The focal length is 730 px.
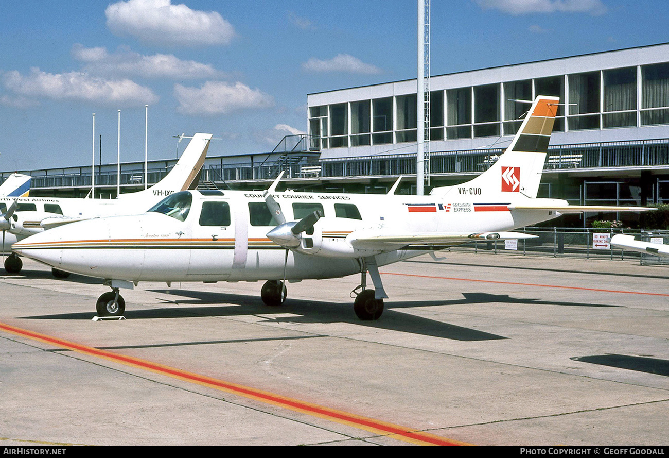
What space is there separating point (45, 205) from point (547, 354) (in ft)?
65.0

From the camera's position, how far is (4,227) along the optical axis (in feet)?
76.0

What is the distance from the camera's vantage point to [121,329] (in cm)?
1362

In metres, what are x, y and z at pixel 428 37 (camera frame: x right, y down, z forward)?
(4.43, -8.95, 34.28)

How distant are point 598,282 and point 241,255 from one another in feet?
48.2

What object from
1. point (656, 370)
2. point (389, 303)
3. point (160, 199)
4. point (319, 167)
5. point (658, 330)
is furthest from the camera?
point (319, 167)

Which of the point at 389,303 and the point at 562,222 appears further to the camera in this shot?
the point at 562,222

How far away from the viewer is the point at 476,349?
39.7ft

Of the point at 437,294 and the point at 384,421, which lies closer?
the point at 384,421

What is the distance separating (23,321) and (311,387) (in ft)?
25.5

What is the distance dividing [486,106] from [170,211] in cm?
3686

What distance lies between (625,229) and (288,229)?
27202 millimetres

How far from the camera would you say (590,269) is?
30.0 m

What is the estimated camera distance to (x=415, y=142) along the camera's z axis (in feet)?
168

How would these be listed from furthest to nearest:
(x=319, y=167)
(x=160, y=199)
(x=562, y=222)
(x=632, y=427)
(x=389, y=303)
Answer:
(x=319, y=167) > (x=562, y=222) > (x=160, y=199) > (x=389, y=303) > (x=632, y=427)

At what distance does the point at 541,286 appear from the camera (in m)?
23.0

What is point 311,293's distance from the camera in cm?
2055

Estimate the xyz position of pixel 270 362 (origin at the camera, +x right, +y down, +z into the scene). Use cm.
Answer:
(-94, 197, 1077)

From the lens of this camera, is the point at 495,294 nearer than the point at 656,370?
No

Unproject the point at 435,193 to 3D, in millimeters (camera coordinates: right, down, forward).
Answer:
(2661, -921, 19234)

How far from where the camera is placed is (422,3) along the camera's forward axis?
32844 millimetres

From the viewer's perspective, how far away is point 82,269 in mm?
13750

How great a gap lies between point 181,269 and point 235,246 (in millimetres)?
1201
